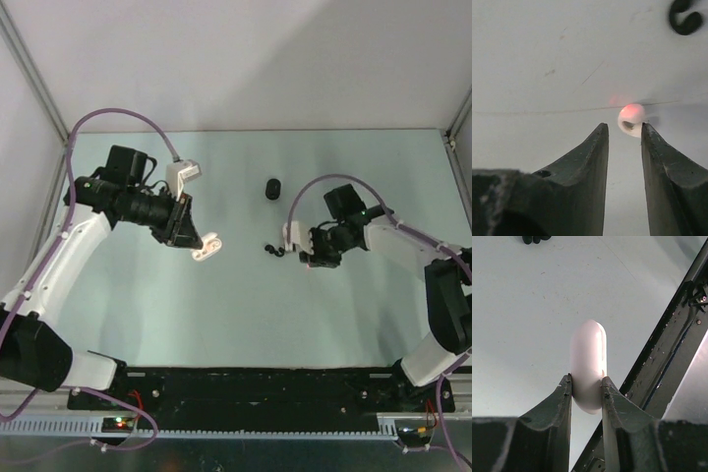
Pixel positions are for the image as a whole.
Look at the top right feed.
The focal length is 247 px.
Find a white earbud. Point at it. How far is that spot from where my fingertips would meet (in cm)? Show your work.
Where the fingertips would meet: at (624, 128), depth ≈ 14.9 cm
White earbud: at (632, 119), depth ≈ 19.0 cm
Forward = object depth - fingertip depth = 19.0 - 14.9 = 4.1 cm
Right of the fingertips ≈ 0.6 cm
Down from the fingertips ≈ -0.2 cm
Total distance = √(forward² + right² + down²) = √(4.1² + 0.6² + (-0.2)²) = 4.1 cm
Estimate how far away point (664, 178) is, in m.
0.07
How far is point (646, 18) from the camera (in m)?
0.17
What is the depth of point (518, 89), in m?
0.17
